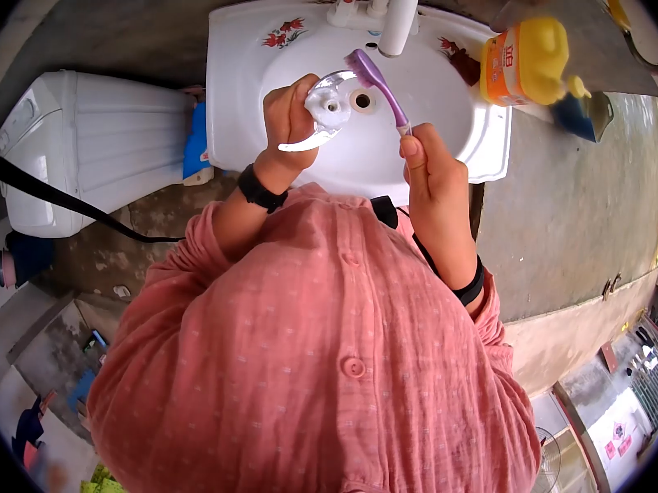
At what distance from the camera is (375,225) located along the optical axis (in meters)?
0.254

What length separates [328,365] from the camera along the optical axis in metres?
0.157

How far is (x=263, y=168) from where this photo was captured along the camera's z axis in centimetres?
24.4

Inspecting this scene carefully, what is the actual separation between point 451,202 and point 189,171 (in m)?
0.931

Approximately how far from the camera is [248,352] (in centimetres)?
14.8

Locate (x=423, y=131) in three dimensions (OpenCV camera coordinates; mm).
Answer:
(77, -92, 179)

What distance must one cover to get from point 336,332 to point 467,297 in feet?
0.487

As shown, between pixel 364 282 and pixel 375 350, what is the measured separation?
0.183 feet

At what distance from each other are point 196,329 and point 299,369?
8.1 cm

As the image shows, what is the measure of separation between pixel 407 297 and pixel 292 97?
0.607 feet

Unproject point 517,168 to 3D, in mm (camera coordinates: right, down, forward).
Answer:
(996, -391, 1008)

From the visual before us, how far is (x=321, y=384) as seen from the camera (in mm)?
148

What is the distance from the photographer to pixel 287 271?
0.621 feet

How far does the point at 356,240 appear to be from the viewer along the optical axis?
0.804 feet

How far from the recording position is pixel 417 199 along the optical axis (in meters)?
0.197

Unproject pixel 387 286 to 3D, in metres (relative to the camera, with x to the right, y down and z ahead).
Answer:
(0.048, 0.034, 0.204)

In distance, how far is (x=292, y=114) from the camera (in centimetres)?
17.7
